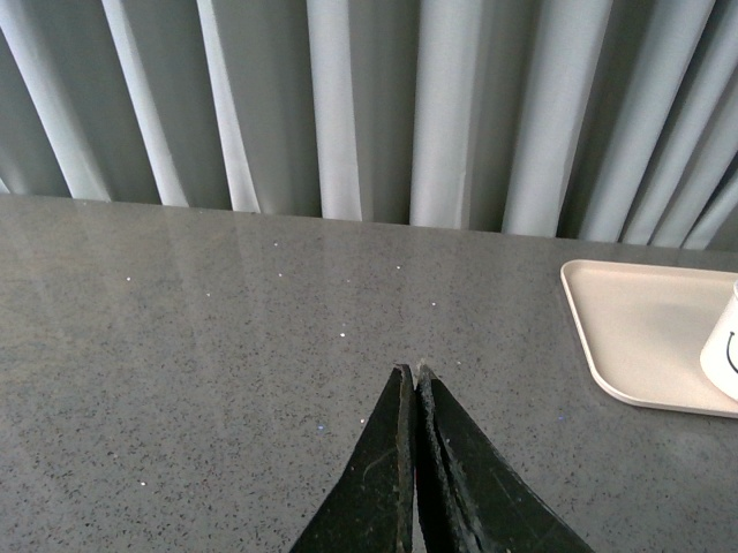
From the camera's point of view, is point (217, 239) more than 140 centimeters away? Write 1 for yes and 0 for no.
0
